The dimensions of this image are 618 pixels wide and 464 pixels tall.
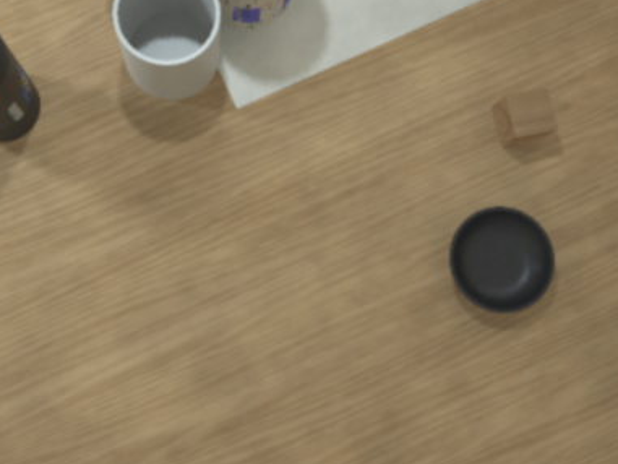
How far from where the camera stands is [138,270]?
686 millimetres

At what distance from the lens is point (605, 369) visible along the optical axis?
719 mm

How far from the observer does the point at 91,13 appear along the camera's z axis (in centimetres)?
70.6

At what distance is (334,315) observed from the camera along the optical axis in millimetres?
700

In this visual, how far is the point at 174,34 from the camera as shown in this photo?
0.708 meters

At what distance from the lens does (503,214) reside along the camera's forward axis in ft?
2.327
